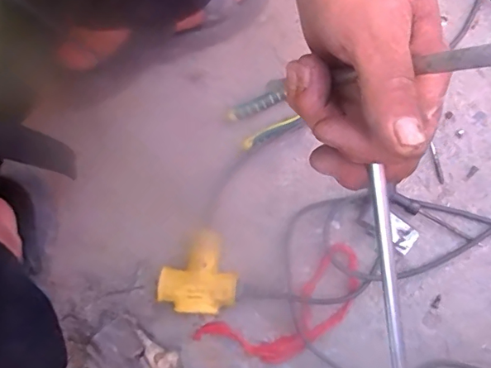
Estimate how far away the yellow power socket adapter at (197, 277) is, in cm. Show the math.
Endpoints: (204, 229), (204, 314)
Real size ≈ 9.3 cm
Size in the image = 314 - 229 = 85 px
Focal length ≈ 490 px
Distance = focal length * real size / size in the image = 490 * 9.3 / 85 = 53.6 cm
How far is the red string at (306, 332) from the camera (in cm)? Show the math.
Endpoints: (194, 339), (348, 245)
Real size ≈ 19.7 cm
Size in the image = sqrt((348 - 194)^2 + (339 - 245)^2) = 180 px
Distance = focal length * real size / size in the image = 490 * 19.7 / 180 = 53.6 cm
